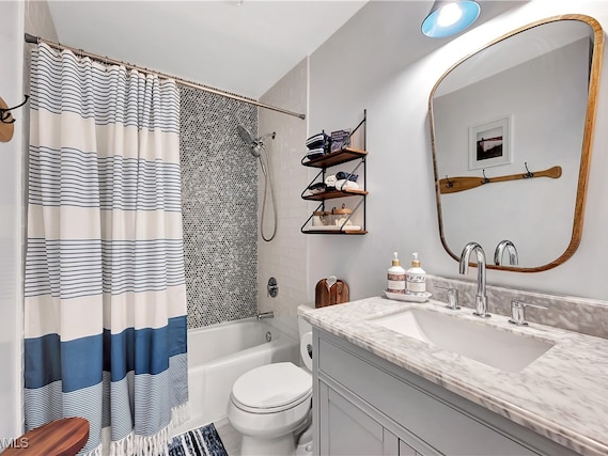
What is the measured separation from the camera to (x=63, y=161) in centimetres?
110

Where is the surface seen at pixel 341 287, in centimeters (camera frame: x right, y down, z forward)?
(21, 35, 156)

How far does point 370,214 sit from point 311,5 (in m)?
1.22

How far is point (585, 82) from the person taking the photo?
805mm

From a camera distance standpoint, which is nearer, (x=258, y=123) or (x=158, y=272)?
(x=158, y=272)

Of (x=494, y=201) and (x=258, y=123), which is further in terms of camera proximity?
(x=258, y=123)

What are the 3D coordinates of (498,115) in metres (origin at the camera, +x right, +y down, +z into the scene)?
(0.70, -0.40, 0.98)

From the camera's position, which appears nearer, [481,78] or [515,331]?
[515,331]

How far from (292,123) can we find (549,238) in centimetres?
174

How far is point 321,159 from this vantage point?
156 centimetres

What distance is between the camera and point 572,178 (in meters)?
0.83

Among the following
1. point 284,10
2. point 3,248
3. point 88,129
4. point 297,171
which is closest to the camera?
point 3,248

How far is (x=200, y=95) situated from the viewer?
2313 millimetres

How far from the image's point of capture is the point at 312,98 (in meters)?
1.91

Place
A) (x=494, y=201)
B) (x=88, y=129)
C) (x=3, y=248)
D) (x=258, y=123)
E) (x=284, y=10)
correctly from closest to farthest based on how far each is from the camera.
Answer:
(x=3, y=248) < (x=494, y=201) < (x=88, y=129) < (x=284, y=10) < (x=258, y=123)

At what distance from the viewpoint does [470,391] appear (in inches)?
20.5

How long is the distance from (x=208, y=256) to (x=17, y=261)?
55.2 inches

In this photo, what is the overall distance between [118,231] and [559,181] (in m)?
1.70

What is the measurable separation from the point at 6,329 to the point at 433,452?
128 centimetres

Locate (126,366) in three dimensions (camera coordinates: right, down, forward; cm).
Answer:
(-85, 67, 126)

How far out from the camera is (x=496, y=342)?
0.84m

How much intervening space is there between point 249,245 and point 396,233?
1.58 meters

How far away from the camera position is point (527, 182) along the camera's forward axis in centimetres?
91
